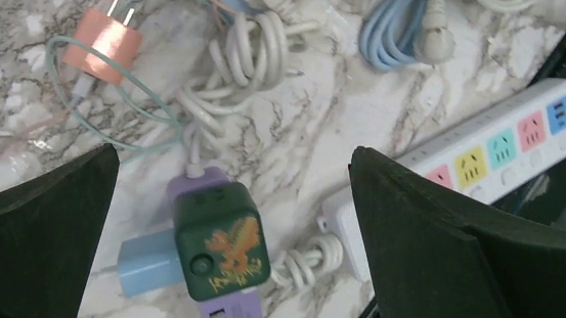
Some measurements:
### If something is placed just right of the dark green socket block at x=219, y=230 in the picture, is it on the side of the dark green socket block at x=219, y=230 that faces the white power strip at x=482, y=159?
Yes

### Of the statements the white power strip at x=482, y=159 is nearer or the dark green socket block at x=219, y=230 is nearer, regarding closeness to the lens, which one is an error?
The white power strip is nearer

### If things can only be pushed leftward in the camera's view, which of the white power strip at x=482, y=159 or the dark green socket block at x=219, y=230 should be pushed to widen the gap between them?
The dark green socket block

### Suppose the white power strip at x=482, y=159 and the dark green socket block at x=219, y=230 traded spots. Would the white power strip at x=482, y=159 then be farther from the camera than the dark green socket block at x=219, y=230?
No

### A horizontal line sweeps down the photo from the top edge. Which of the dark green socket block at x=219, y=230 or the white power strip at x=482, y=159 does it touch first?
The white power strip

